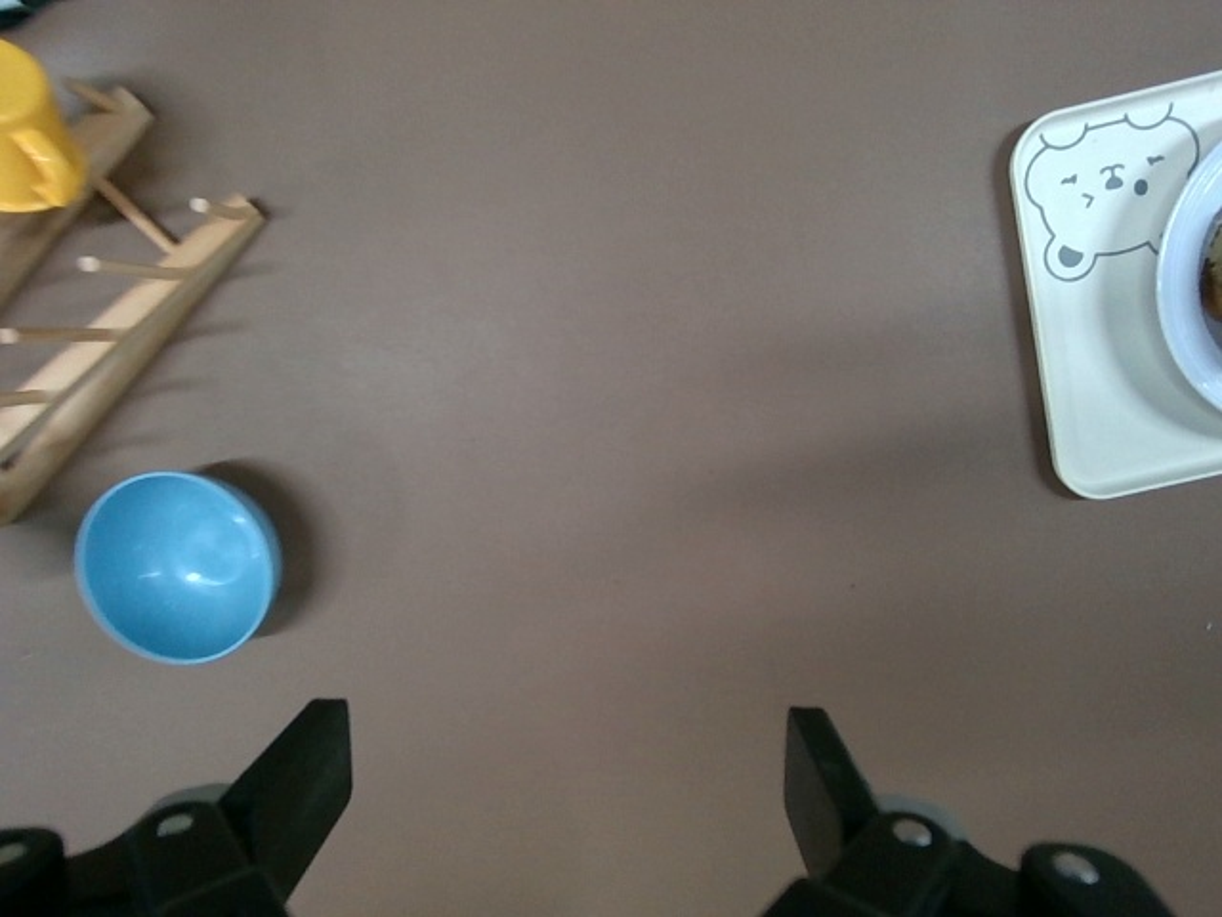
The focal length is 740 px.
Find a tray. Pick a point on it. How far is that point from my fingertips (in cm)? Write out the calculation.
Where the fingertips would meet: at (570, 746), depth ≈ 16.4 cm
Tray: at (1100, 170), depth ≈ 50.0 cm
Forward = object depth - fingertip depth = 50.0 - 16.4 = 33.6 cm
Right of the fingertips ≈ 34.0 cm
Down from the fingertips ≈ -26.4 cm
Straight-line distance = √(forward² + right² + down²) = √(33.6² + 34.0² + (-26.4)²) = 54.6 cm
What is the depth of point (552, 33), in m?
0.497
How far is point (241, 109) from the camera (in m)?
0.508
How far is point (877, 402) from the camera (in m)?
0.526
